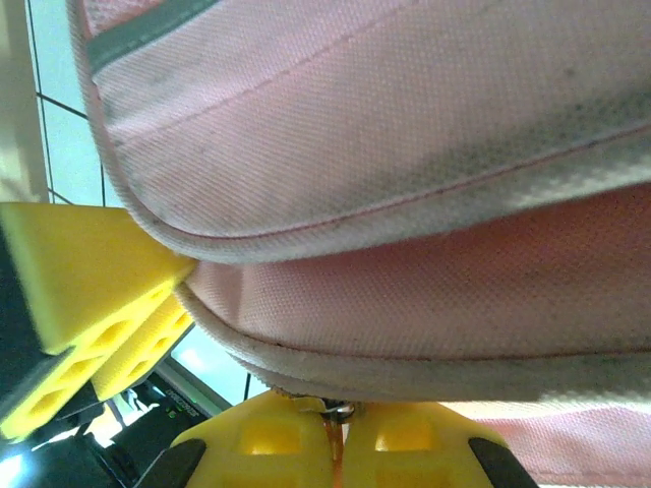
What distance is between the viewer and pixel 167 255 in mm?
97

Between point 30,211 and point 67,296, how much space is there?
20 mm

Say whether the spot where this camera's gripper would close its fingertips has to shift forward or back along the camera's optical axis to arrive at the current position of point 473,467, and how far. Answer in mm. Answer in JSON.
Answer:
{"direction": "back", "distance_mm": 38}

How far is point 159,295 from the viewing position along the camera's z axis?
0.097 meters

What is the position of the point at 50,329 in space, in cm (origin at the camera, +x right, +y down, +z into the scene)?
(-5.4, 1.6, 7.9)

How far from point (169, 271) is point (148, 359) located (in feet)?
0.156

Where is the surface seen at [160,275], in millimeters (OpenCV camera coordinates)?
(-39, 6, 94)

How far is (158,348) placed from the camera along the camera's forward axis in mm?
126

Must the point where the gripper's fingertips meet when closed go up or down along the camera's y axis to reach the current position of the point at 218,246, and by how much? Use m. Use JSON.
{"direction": "up", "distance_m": 0.035}

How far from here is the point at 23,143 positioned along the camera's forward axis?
1.516 feet

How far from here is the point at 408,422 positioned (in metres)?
0.070

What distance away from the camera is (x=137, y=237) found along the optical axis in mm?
95

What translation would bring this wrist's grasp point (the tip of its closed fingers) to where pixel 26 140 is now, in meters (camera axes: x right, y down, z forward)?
(-0.348, -0.159, 0.368)

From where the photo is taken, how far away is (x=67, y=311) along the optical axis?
8.0 centimetres

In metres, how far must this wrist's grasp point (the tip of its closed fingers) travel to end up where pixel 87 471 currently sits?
0.333

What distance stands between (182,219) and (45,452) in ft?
1.143

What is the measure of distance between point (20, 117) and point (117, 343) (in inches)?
18.61

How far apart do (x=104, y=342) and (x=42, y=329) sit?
0.014m

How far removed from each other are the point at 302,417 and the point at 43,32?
432 millimetres

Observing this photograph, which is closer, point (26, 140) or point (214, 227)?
point (214, 227)

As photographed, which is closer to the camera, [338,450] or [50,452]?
[338,450]

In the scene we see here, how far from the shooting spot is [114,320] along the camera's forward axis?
0.286ft

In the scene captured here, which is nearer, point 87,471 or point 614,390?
point 614,390

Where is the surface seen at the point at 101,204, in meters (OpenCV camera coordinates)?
(-0.214, -0.042, 0.381)

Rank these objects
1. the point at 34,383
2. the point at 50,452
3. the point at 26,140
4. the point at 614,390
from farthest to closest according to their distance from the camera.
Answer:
the point at 26,140 > the point at 50,452 > the point at 34,383 > the point at 614,390

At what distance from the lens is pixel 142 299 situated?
0.091 metres

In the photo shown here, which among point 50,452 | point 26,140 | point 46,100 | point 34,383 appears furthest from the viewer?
point 26,140
